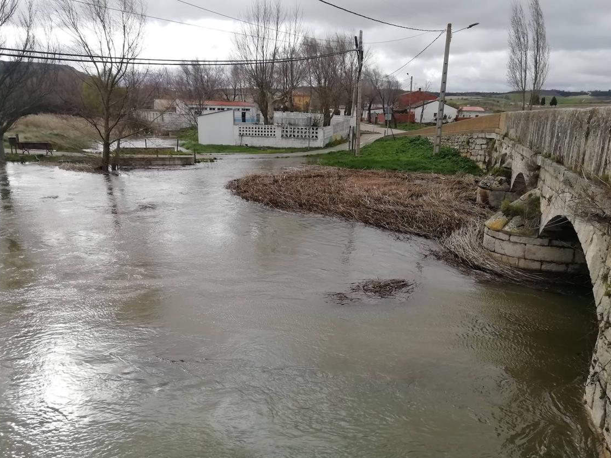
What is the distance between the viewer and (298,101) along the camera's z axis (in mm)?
72052

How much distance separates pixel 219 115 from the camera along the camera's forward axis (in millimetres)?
33913

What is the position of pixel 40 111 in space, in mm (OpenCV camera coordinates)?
(-24558, -10916, 40054)

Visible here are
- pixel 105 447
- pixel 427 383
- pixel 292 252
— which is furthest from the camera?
pixel 292 252

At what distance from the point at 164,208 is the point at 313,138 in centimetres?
2161

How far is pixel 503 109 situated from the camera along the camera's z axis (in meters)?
49.8

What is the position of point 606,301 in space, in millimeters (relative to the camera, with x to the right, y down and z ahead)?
(2946, 714, 4328)

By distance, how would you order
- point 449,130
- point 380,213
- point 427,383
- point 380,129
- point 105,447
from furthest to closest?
1. point 380,129
2. point 449,130
3. point 380,213
4. point 427,383
5. point 105,447

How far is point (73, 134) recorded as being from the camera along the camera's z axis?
3640 cm

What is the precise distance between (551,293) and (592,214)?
13.2ft

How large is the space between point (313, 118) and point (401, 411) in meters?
33.2

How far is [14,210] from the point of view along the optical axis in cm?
1319

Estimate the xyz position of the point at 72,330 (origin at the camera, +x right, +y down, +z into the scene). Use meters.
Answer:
(-3.44, 1.49, 6.37)

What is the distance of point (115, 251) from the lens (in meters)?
9.83

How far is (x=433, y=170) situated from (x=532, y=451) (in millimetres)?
16641

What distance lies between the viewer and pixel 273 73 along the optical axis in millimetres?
38047

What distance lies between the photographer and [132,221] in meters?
12.4

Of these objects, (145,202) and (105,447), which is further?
(145,202)

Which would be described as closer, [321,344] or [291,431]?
[291,431]

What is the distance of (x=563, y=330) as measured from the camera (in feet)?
22.7

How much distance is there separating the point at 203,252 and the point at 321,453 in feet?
20.6

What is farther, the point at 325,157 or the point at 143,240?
the point at 325,157

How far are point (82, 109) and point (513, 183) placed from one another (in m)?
26.9
